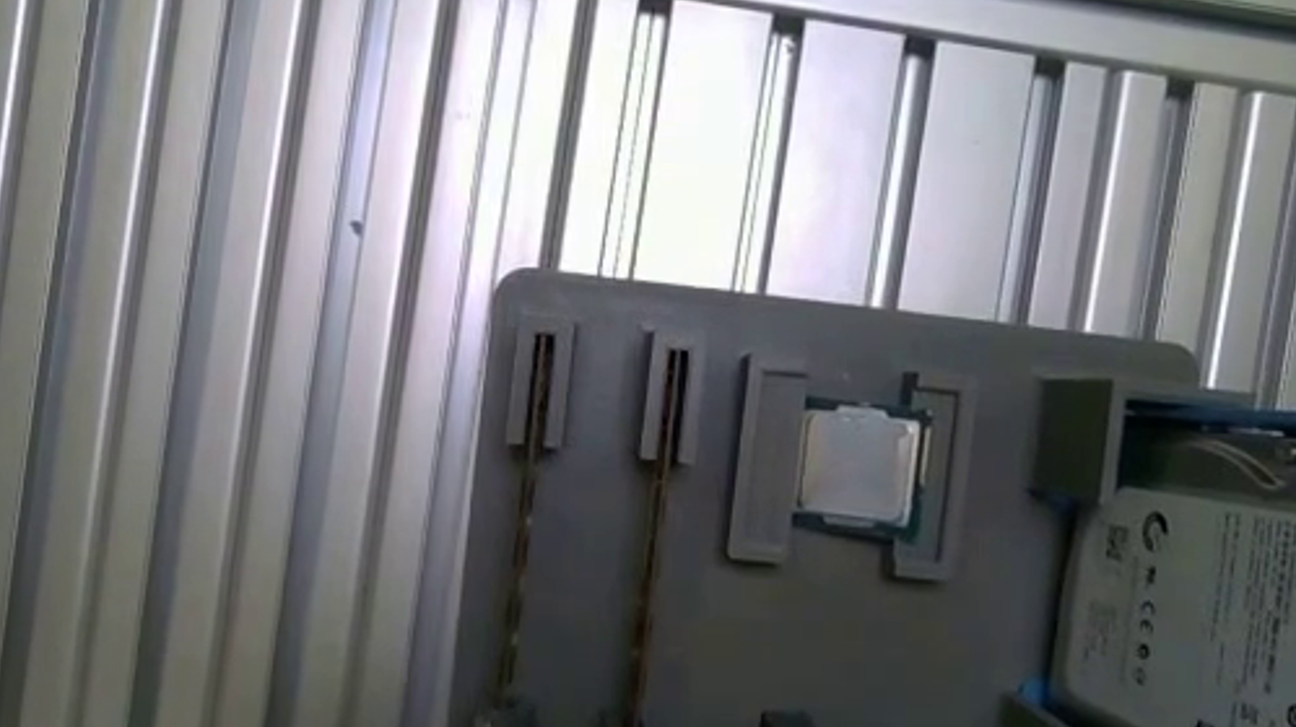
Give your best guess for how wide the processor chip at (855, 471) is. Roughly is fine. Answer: Approximately 0.03 m.
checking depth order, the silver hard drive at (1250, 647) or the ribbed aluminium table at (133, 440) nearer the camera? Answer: The silver hard drive, by the look of it.
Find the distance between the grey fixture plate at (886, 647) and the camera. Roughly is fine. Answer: About 0.30 m.
